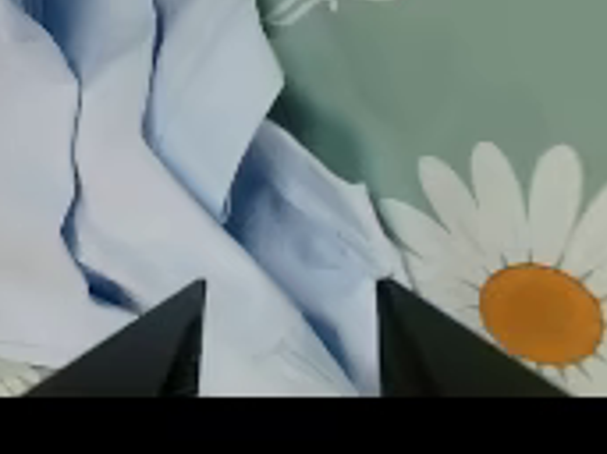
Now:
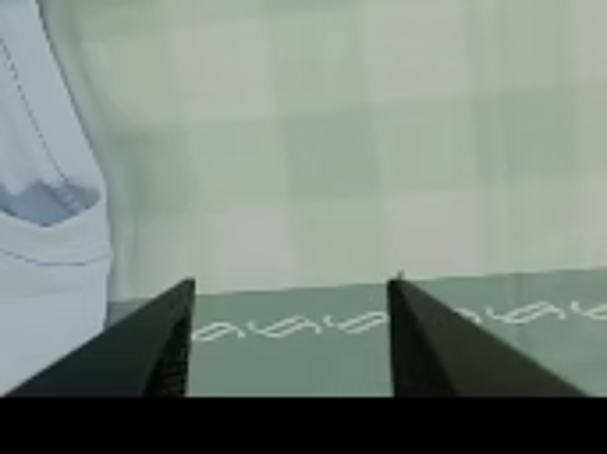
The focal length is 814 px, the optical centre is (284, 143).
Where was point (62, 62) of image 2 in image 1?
out of view
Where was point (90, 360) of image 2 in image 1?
on the gripper
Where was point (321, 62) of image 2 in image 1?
out of view
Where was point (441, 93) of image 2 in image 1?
out of view
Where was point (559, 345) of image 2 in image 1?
out of view
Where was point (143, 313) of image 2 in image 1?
on the gripper
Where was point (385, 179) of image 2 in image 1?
out of view
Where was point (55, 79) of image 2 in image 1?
out of view
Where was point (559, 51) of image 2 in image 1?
out of view
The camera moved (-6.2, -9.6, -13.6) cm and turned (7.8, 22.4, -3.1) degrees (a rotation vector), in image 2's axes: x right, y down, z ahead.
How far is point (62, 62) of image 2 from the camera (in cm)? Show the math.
Same point in image 1: out of view, so can't triangulate
Depth ≈ 35.7 cm
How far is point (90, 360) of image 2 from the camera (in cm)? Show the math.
Same point in image 1: it moves with the camera, so can't triangulate
Depth ≈ 14.4 cm
